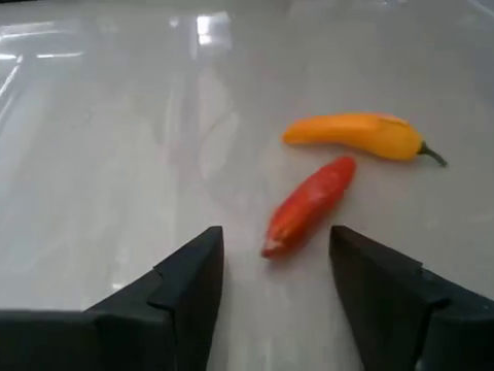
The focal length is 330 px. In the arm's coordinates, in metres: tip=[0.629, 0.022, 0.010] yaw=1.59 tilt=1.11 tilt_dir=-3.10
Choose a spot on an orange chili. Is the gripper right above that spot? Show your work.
Orange chili: at (358, 136)
Spot straight below the gripper: (278, 247)
Error right in the image ~ 0.035 m
Error up in the image ~ 0.043 m
Image right, in the arm's axes = (cos(yaw), sin(yaw)) = (cos(1.59), sin(1.59)) = (-0.019, 1.000)
Image up, in the arm's axes = (-sin(yaw), cos(yaw)) = (-1.000, -0.019)
Move = error right * image right + error up * image up = 0.035 * (-0.019, 1.000) + 0.043 * (-1.000, -0.019) = (-0.044, 0.034) m
Target = tip + move = (0.629, 0.022) + (-0.044, 0.034) = (0.585, 0.056) m
Length of the move = sqrt((-0.044)**2 + 0.034**2) = 0.056 m
Lined up (within 0.02 m)? 0.056 >= 0.02, so no
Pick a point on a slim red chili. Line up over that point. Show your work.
Slim red chili: at (309, 204)
Spot straight below the gripper: (278, 247)
Error right in the image ~ 0.011 m
Error up in the image ~ 0.012 m
Image right, in the arm's axes = (cos(yaw), sin(yaw)) = (cos(1.59), sin(1.59)) = (-0.019, 1.000)
Image up, in the arm's axes = (-sin(yaw), cos(yaw)) = (-1.000, -0.019)
Move = error right * image right + error up * image up = 0.011 * (-0.019, 1.000) + 0.012 * (-1.000, -0.019) = (-0.012, 0.011) m
Target = tip + move = (0.629, 0.022) + (-0.012, 0.011) = (0.617, 0.033) m
Length of the move = sqrt((-0.012)**2 + 0.011**2) = 0.016 m
Already lined up (within 0.02 m)? 0.016 < 0.02, so yes
